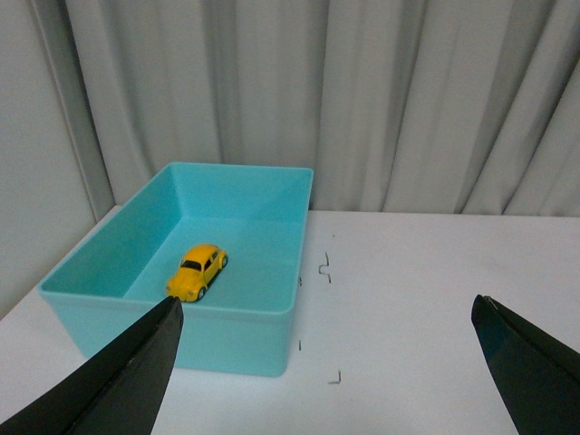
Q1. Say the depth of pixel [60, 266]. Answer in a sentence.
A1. The camera is 35.4 cm from pixel [60, 266].

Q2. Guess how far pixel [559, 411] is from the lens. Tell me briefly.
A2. 7.3 cm, roughly.

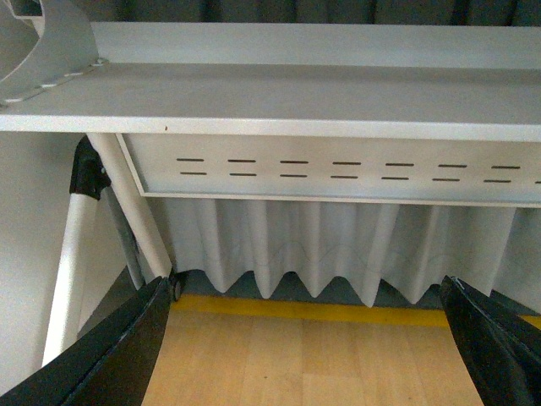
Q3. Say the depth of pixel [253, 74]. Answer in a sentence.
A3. The camera is 50.5 cm from pixel [253, 74].

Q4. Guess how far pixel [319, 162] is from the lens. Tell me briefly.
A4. 55.7 cm, roughly.

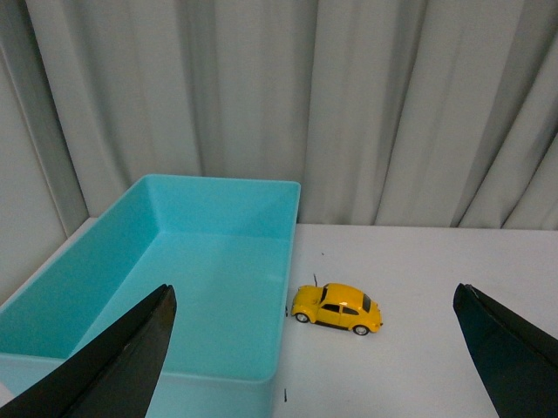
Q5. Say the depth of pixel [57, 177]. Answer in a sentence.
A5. The camera is 53.1 cm from pixel [57, 177].

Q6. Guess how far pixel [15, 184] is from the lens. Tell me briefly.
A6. 46.1 cm, roughly.

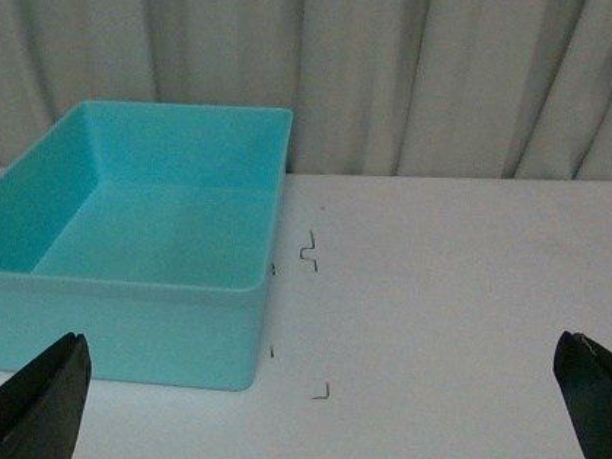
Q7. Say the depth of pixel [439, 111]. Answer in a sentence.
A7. The camera is 62.5 cm from pixel [439, 111].

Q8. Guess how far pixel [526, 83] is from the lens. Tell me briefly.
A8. 62.0 cm, roughly.

